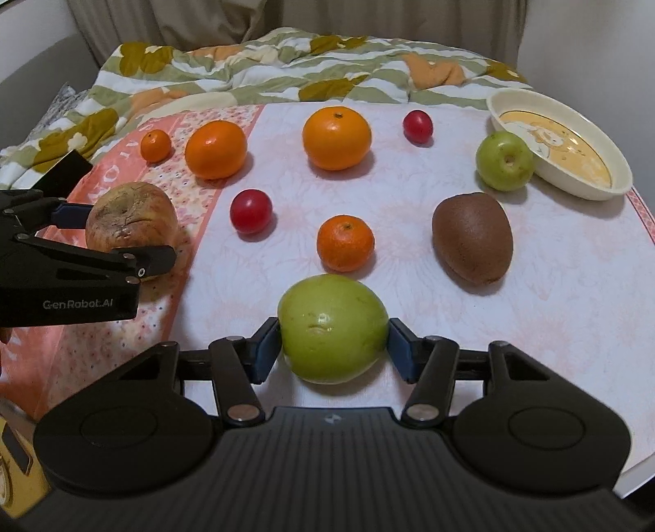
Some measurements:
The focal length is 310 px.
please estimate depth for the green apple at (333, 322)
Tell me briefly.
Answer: Roughly 11.7cm from the viewpoint.
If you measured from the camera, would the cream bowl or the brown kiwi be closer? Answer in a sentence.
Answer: The brown kiwi sits closer.
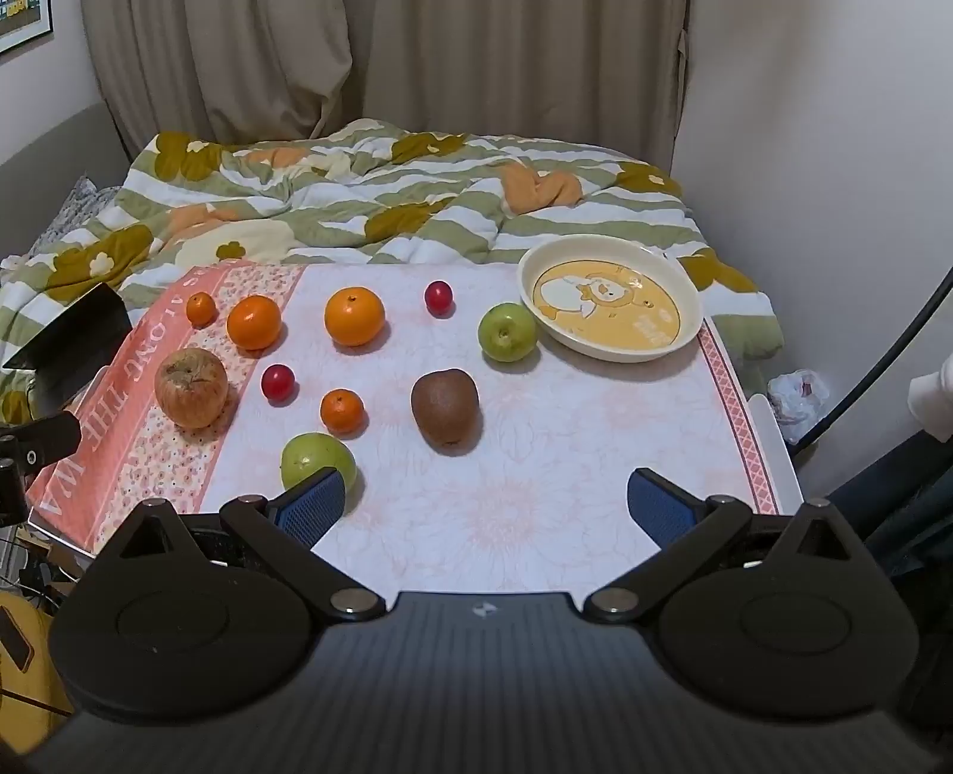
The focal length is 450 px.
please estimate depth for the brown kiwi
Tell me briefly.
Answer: Roughly 33.6cm from the viewpoint.
